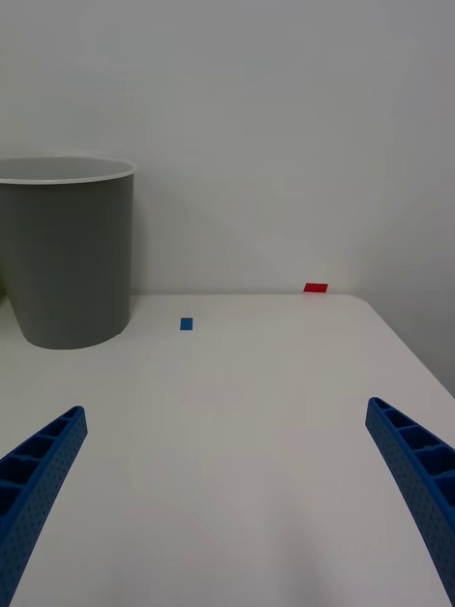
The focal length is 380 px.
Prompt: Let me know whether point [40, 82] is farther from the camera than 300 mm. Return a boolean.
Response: true

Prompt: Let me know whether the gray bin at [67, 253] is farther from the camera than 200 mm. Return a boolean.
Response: true

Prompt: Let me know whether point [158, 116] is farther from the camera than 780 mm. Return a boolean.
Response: false

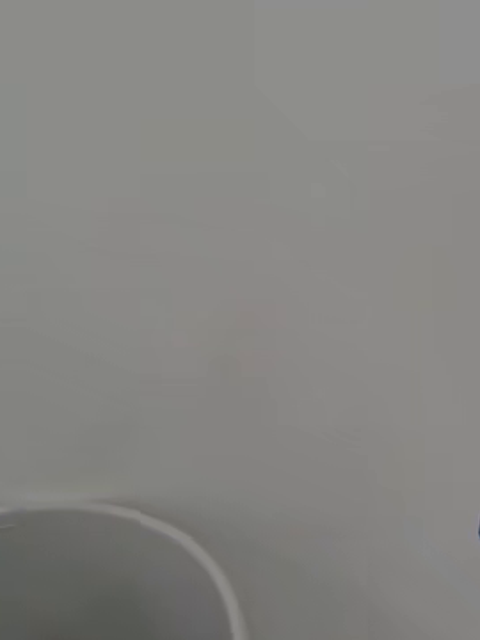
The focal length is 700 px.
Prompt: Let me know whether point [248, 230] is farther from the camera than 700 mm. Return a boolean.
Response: false

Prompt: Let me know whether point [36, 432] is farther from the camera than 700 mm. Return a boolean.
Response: false

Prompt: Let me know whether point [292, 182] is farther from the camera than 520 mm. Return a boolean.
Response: false

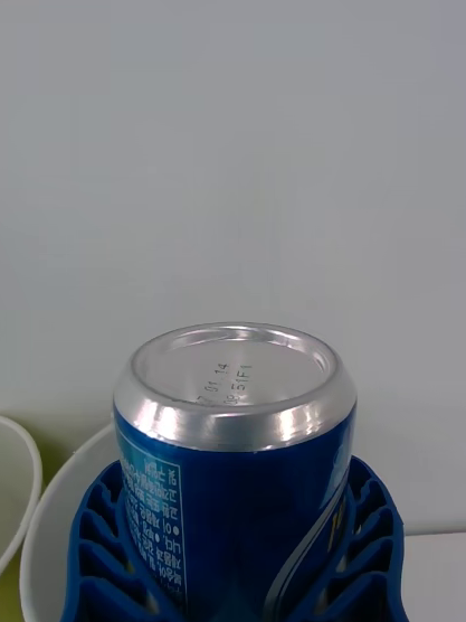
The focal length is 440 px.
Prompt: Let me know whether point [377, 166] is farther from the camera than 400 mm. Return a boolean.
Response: false

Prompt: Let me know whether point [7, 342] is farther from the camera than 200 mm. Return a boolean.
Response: true

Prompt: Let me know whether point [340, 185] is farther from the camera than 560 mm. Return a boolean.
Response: false

